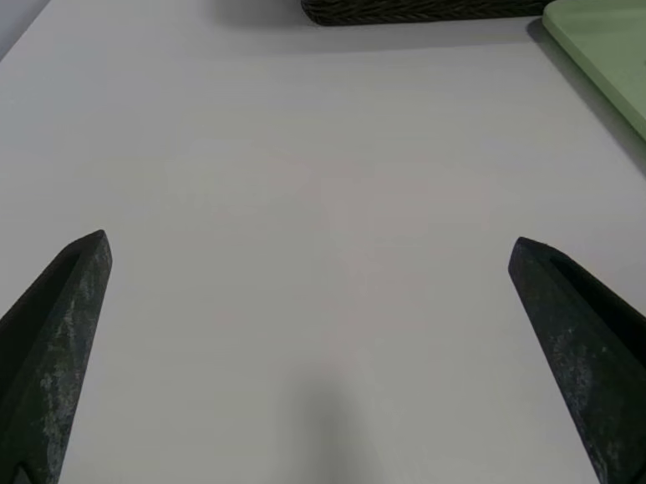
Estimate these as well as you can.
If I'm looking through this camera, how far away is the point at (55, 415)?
About 85 mm
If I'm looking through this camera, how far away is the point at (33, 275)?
About 241 mm
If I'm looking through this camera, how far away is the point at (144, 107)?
About 359 mm
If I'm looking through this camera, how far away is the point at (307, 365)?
About 208 mm
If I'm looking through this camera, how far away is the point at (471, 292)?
About 238 mm
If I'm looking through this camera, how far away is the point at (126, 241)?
About 260 mm
